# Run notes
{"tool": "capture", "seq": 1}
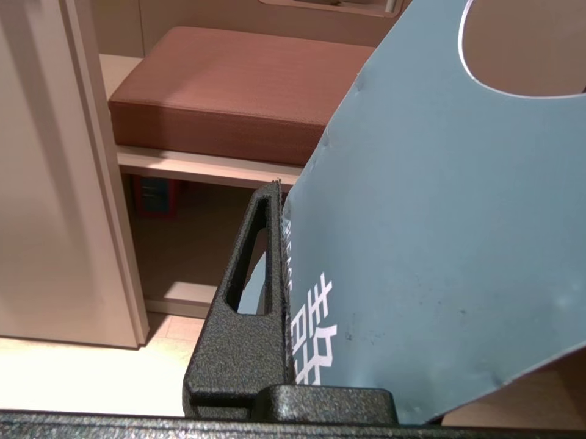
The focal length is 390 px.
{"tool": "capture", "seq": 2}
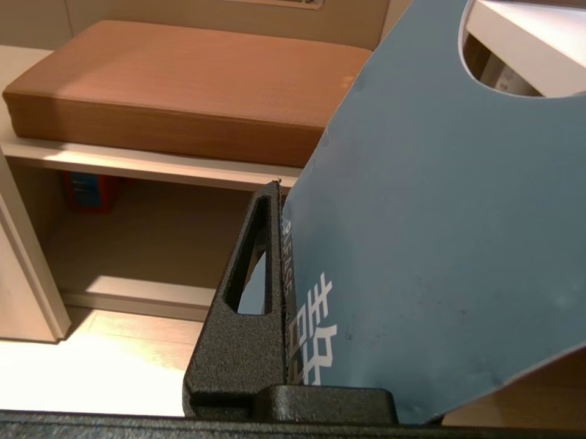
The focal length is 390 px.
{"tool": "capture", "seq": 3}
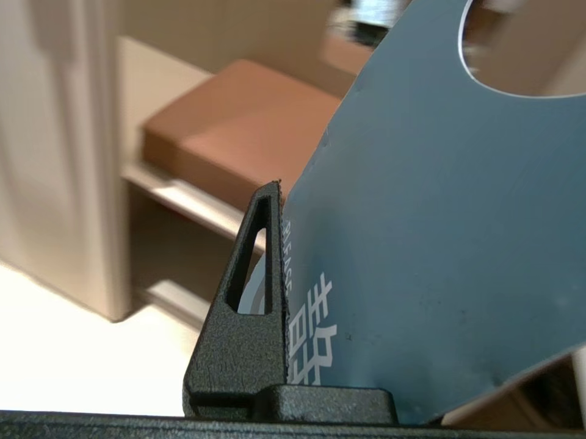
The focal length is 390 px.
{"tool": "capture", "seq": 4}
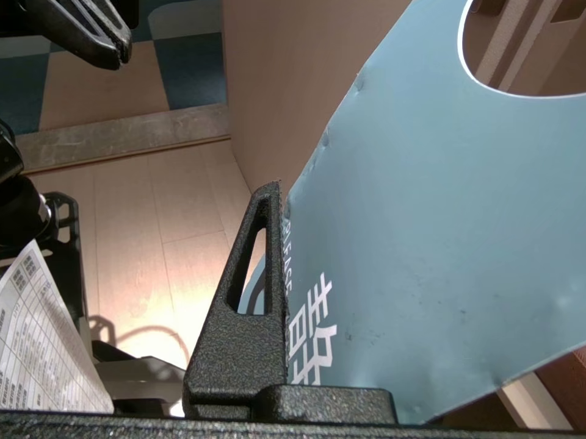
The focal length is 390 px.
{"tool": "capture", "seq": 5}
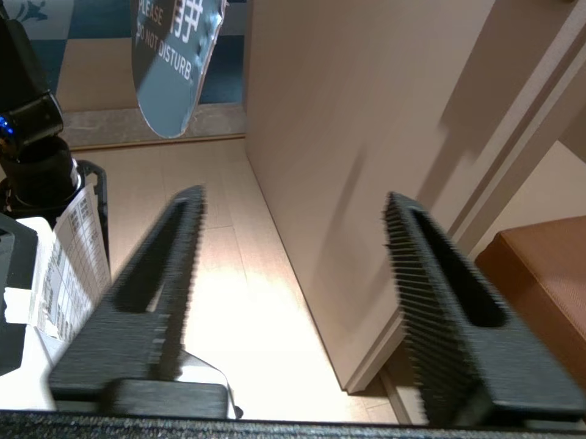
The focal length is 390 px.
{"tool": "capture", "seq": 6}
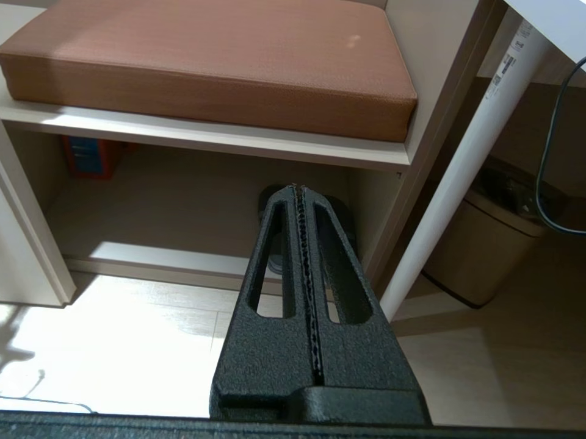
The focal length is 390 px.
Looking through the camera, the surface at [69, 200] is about 37.5 inches away.
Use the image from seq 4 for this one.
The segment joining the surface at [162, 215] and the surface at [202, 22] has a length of 48.9 inches.
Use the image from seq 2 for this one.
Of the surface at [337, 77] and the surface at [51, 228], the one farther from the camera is the surface at [51, 228].
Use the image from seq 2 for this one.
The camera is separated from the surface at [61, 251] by 36.2 inches.
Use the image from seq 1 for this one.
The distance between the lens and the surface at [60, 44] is 16.9 inches.
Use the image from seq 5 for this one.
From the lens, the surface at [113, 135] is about 56.6 inches away.
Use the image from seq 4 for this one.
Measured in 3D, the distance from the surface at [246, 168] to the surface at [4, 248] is 31.5 inches.
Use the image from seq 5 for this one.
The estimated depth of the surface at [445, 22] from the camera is 17.7 inches.
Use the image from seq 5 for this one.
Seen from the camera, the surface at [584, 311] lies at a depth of 21.0 inches.
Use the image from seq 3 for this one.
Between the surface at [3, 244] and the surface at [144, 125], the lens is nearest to the surface at [144, 125].
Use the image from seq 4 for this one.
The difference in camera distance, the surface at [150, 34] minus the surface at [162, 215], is 27.8 inches.
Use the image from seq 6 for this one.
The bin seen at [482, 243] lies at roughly 34.5 inches from the camera.
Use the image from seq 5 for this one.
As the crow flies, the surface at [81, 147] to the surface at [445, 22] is 52.6 inches.
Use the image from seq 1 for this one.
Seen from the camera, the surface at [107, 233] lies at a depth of 24.1 inches.
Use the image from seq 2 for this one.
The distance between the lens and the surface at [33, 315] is 29.0 inches.
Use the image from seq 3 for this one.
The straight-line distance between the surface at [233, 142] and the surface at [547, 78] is 24.9 inches.
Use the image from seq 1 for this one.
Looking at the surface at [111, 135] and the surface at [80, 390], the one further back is the surface at [80, 390].
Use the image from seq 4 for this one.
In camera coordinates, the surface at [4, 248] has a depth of 20.8 inches.
